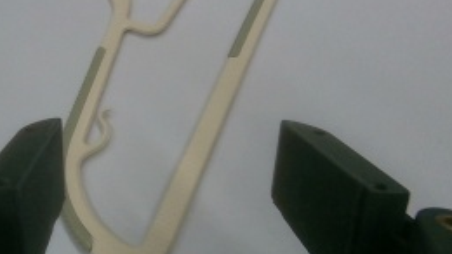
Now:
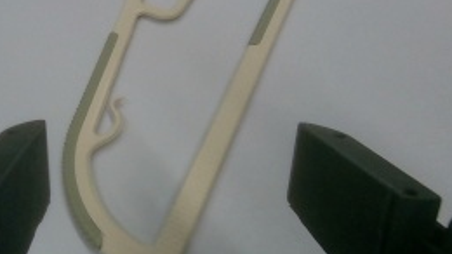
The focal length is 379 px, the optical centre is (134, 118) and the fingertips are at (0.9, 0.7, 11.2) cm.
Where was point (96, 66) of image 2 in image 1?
[85, 80]
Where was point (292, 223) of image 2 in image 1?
[272, 222]
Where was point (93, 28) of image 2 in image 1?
[81, 42]
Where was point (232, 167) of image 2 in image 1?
[214, 171]
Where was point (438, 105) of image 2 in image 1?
[408, 105]
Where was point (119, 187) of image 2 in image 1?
[107, 193]
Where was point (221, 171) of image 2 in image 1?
[204, 175]
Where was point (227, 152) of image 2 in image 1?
[209, 156]
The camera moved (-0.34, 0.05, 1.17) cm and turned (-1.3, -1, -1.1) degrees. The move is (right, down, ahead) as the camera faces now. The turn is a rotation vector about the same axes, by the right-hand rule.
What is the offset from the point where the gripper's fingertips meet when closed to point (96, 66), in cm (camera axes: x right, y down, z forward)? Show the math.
Same point in image 1: (85, 80)
Lens distortion: small
Corrected for the turn = (85, 80) rotated by (1.3, 1, 1.1) degrees = (92, 71)
Shift in y = 71 - 66 = 5 px, too small to triangulate
Depth by eye ≈ 20.7 cm
Right of the camera = (x - centre x) · depth / focal length = (96 - 134) · 20.7 / 379 = -2.1 cm
Down from the camera = (y - centre y) · depth / focal length = (66 - 118) · 20.7 / 379 = -2.8 cm
Offset = (right, down, depth) - fingertips = (-2.1, -2.8, 20.7) - (0.9, 0.7, 11.2) = (-3.0, -3.5, 9.5) cm
Between the fingers? no
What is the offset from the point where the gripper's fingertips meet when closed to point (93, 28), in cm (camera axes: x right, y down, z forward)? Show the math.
Same point in image 1: (81, 42)
Lens distortion: small
Corrected for the turn = (81, 42) rotated by (1.3, 1, 1.1) degrees = (89, 32)
Shift in x = 89 - 93 = -4 px, too small to triangulate
Depth by eye ≈ 22.4 cm
Right of the camera = (x - centre x) · depth / focal length = (93 - 134) · 22.4 / 379 = -2.4 cm
Down from the camera = (y - centre y) · depth / focal length = (28 - 118) · 22.4 / 379 = -5.3 cm
Offset = (right, down, depth) - fingertips = (-2.4, -5.3, 22.4) - (0.9, 0.7, 11.2) = (-3.3, -6.0, 11.2) cm
Between the fingers? no
